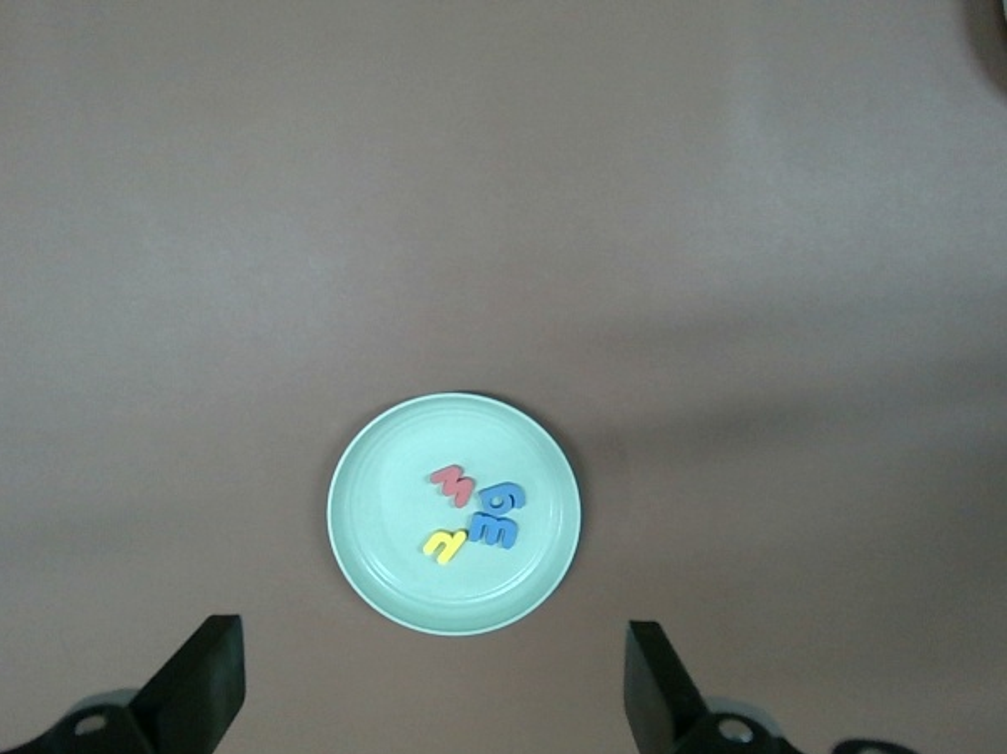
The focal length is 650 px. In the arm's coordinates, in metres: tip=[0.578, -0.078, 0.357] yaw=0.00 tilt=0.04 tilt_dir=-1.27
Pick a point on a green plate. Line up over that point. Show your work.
Green plate: pixel (388, 509)
Where the gripper would land: (458, 429)
Offset right in the picture ≈ -0.059 m
Offset up in the picture ≈ -0.066 m
Picture right, in the arm's axes = (cos(yaw), sin(yaw)) = (cos(0.00), sin(0.00)) = (1.000, 0.000)
Picture up, in the arm's axes = (-sin(yaw), cos(yaw)) = (0.000, 1.000)
Move = offset right · picture right + offset up · picture up = -0.059 · (1.000, 0.000) + (-0.066) · (0.000, 1.000) = (-0.059, -0.066) m
Goal = tip + move = (0.578, -0.078) + (-0.059, -0.066) = (0.519, -0.144) m
Distance to move = √((-0.059)² + (-0.066)²) = 0.089 m
Lined up already (within 0.02 m)? 0.089 ≥ 0.02, so no
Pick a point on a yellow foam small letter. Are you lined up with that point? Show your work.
Yellow foam small letter: pixel (450, 542)
Where the gripper would land: (458, 429)
Offset right in the picture ≈ -0.009 m
Offset up in the picture ≈ -0.093 m
Picture right, in the arm's axes = (cos(yaw), sin(yaw)) = (cos(0.00), sin(0.00)) = (1.000, 0.000)
Picture up, in the arm's axes = (-sin(yaw), cos(yaw)) = (0.000, 1.000)
Move = offset right · picture right + offset up · picture up = -0.009 · (1.000, 0.000) + (-0.093) · (0.000, 1.000) = (-0.009, -0.093) m
Goal = tip + move = (0.578, -0.078) + (-0.009, -0.093) = (0.569, -0.171) m
Distance to move = √((-0.009)² + (-0.093)²) = 0.093 m
Lined up (within 0.02 m)? 0.093 ≥ 0.02, so no
